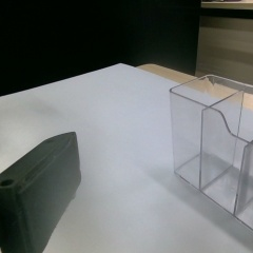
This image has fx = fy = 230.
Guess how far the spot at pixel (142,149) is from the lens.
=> Somewhere near 11.9 inches.
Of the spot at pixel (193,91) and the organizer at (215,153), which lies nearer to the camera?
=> That's the organizer at (215,153).
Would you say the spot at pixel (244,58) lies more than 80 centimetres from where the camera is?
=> Yes
